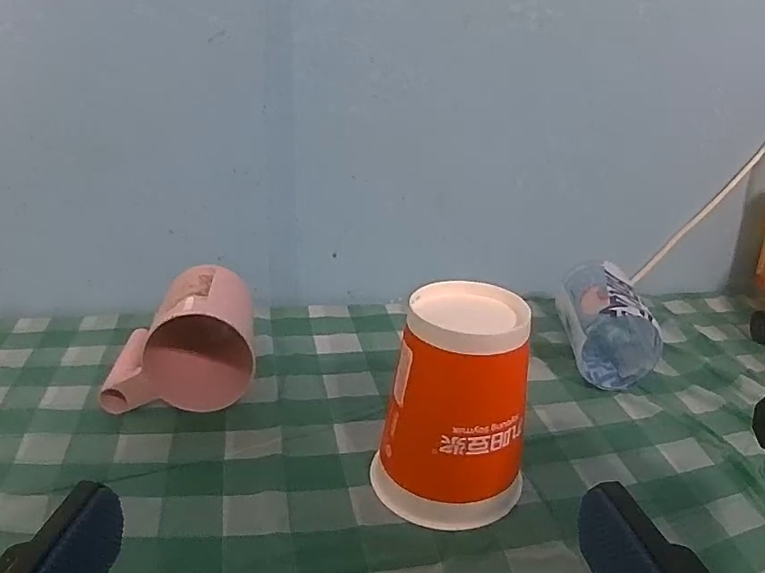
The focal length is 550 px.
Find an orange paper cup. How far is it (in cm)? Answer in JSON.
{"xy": [447, 461], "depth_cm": 25.8}
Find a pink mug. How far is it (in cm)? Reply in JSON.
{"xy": [194, 360], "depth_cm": 36.1}
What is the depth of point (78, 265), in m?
0.46
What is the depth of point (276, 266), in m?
0.49
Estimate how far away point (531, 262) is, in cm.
51.3
